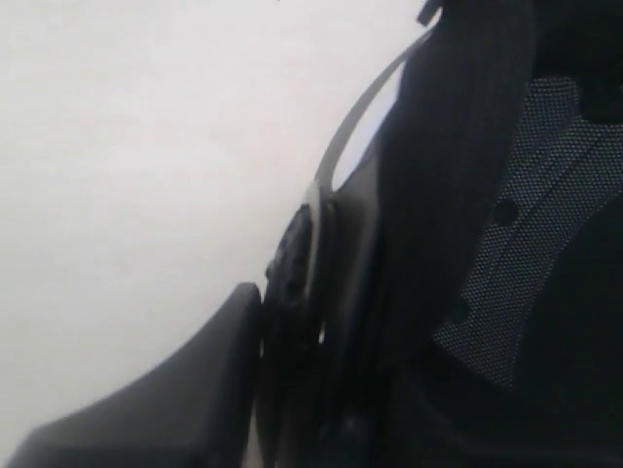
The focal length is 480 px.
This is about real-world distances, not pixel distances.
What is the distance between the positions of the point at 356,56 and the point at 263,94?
2.96 inches

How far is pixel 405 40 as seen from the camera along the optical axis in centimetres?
36.0

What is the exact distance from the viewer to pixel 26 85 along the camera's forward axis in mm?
352

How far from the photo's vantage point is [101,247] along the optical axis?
0.34 meters

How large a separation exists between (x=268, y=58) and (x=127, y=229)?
0.16 m

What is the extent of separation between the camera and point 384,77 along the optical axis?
355 millimetres

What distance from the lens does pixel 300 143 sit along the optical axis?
13.81 inches

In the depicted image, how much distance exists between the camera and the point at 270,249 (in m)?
0.34

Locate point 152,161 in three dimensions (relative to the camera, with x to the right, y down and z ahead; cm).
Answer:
(-11.4, -3.7, 34.8)

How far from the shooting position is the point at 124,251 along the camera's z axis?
34.3 cm

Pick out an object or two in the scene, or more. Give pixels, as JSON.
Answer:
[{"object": "helmet", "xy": [467, 195]}]

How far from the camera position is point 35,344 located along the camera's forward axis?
33.6cm

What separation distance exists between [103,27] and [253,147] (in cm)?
14.2

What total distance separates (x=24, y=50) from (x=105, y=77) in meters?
0.06

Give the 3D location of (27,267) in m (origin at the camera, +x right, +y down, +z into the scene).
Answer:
(-0.199, 0.039, 0.341)
